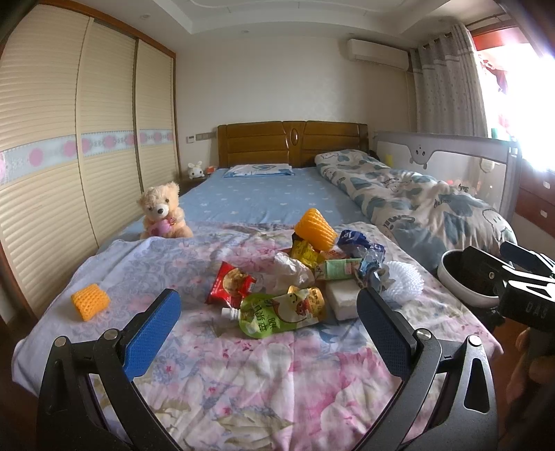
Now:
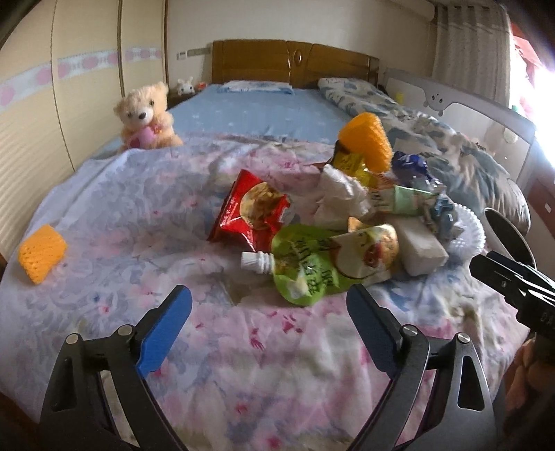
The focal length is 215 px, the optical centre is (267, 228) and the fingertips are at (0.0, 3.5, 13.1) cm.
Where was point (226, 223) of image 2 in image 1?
[214, 292]
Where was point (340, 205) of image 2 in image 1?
[288, 278]
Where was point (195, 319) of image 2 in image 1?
[193, 344]
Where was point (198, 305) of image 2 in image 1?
[196, 337]
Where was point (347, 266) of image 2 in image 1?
[284, 315]
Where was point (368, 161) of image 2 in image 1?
[315, 244]
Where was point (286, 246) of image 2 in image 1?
[249, 305]
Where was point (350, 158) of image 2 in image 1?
[301, 244]
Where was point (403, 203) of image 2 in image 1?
[335, 271]
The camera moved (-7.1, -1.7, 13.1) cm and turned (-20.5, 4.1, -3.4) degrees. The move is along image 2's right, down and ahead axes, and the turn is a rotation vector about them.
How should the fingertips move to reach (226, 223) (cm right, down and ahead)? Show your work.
In image 1: (214, 292)
Lens distortion: too large to triangulate
Estimated depth ≈ 19.0 cm
Right of the camera = (x - centre x) * depth / focal length = (226 - 267) * 19.0 / 215 = -3.6 cm
Down from the camera = (y - centre y) * depth / focal length = (223 - 228) * 19.0 / 215 = -0.4 cm
Offset = (right, down, depth) - fingertips = (-3.6, -0.4, 19.0) - (0.0, 3.5, 13.1) = (-3.6, -3.9, 5.9) cm
Between the fingers? no
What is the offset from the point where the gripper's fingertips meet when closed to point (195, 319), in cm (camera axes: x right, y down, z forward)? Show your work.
In image 1: (193, 344)
Lens distortion: too large to triangulate
Estimated depth ≈ 15.5 cm
Right of the camera ≈ -5.8 cm
Down from the camera ≈ 7.4 cm
Offset = (right, down, depth) - fingertips = (-5.8, 7.4, 15.5) - (0.0, 3.5, 13.1) = (-5.8, 3.9, 2.4) cm
Between the fingers? no
